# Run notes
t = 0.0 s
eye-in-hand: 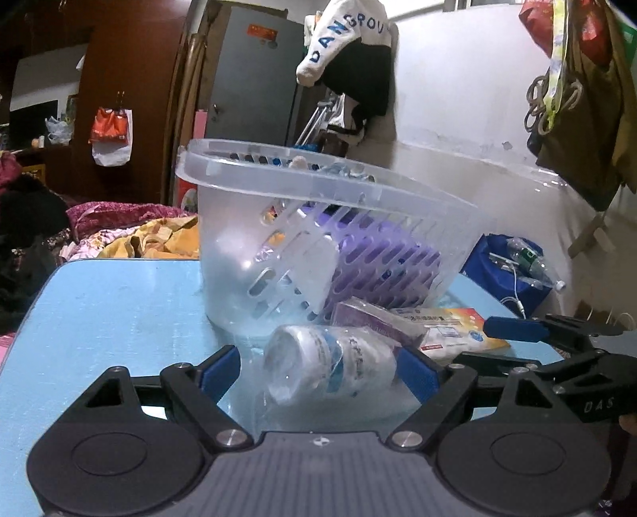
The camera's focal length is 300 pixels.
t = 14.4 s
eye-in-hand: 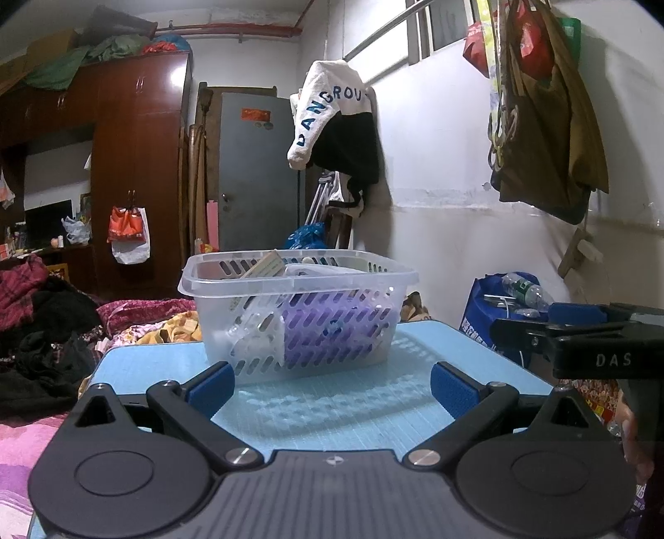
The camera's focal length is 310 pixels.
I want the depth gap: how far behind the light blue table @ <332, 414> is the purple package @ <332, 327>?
Estimated 0.06 metres.
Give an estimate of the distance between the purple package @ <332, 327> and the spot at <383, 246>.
Roughly 1.20 metres in a straight line.
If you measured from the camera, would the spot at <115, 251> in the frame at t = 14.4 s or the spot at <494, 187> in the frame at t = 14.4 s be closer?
the spot at <494, 187> in the frame at t = 14.4 s
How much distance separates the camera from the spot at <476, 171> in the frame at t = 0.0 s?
Its depth is about 0.84 metres.
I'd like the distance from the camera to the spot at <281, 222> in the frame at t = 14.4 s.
The spot at <281, 222> in the frame at t = 14.4 s sits about 2.80 metres away.
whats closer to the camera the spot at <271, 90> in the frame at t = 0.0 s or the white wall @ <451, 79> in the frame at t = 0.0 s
The white wall @ <451, 79> in the frame at t = 0.0 s is closer to the camera.
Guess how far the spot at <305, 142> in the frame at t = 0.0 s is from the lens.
1.76 metres from the camera.
